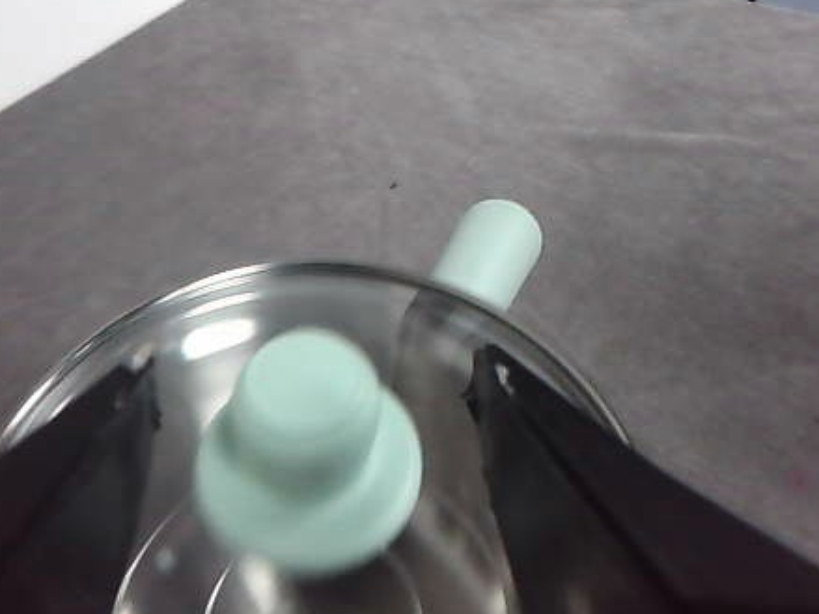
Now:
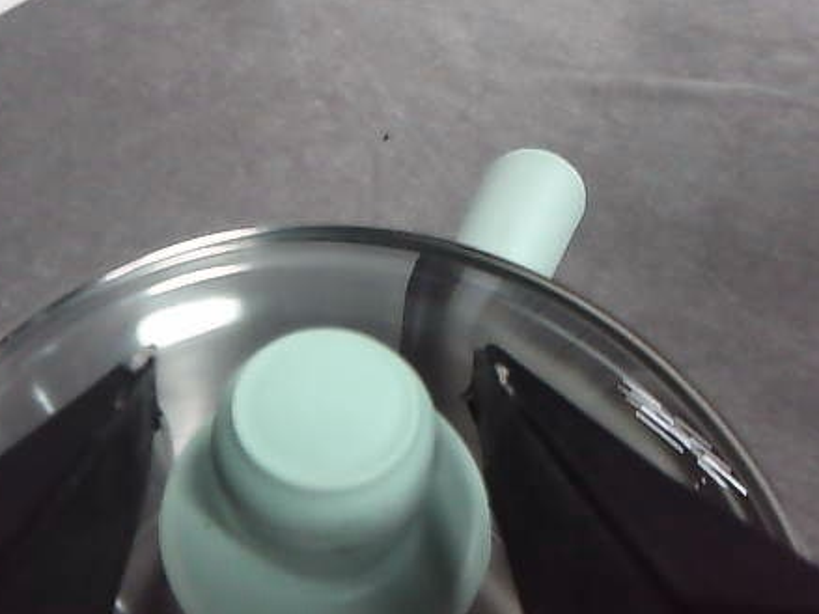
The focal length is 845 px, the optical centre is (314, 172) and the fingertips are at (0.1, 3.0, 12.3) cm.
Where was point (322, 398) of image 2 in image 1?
[309, 376]
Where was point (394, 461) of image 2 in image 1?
[350, 413]
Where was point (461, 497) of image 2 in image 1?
[400, 442]
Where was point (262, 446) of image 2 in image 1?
[269, 405]
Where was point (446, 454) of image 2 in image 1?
[388, 412]
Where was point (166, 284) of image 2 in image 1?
[200, 309]
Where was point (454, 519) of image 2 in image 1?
[396, 458]
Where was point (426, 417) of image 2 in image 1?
[371, 386]
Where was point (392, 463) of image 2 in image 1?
[349, 414]
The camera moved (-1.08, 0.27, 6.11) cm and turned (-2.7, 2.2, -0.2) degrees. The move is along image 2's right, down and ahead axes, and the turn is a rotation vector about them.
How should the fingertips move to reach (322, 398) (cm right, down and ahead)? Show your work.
In image 1: (309, 376)
Lens distortion: small
Without the rotation = (309, 376) rotated by (2.7, -2.2, 0.2) degrees = (276, 334)
Shift in y = 334 - 398 = -64 px
Pixels from centre = 334 - 172 = 162 px
Depth = (focal length · move down - pixels from centre · move ahead) / shift = (845 · 0.27 - 162 · 6.11) / (-64) = (228.15 - 989.82) / (-64) = -761.67 / (-64) = 11.9 cm
Right of the camera = (x - centre x) · depth / focal length = (322 - 314) · 11.9 / 845 = 0.1 cm
Down from the camera = (y - centre y) · depth / focal length = (398 - 172) · 11.9 / 845 = 3.2 cm
From the fingertips = (right, down, depth) - fingertips = (0.1, 3.2, 11.9) - (0.1, 3.0, 12.3) = (0.0, 0.2, -0.4) cm
If I closed now, would that point be between the fingertips? yes
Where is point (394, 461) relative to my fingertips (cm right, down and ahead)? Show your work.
In image 1: (350, 413)
Lens distortion: small
Without the rotation = (350, 413) rotated by (2.7, -2.2, 0.2) degrees = (317, 370)
Shift in y = 370 - 461 = -91 px
Pixels from centre = 370 - 172 = 198 px
Depth = (focal length · move down - pixels from centre · move ahead) / shift = (845 · 0.27 - 198 · 6.11) / (-91) = (228.15 - 1209.78) / (-91) = -981.63 / (-91) = 10.8 cm
Right of the camera = (x - centre x) · depth / focal length = (394 - 314) · 10.8 / 845 = 1.0 cm
Down from the camera = (y - centre y) · depth / focal length = (461 - 172) · 10.8 / 845 = 3.7 cm
From the fingertips = (right, down, depth) - fingertips = (1.0, 3.7, 10.8) - (0.1, 3.0, 12.3) = (0.9, 0.7, -1.5) cm
If I closed now, would that point be between the fingertips? yes
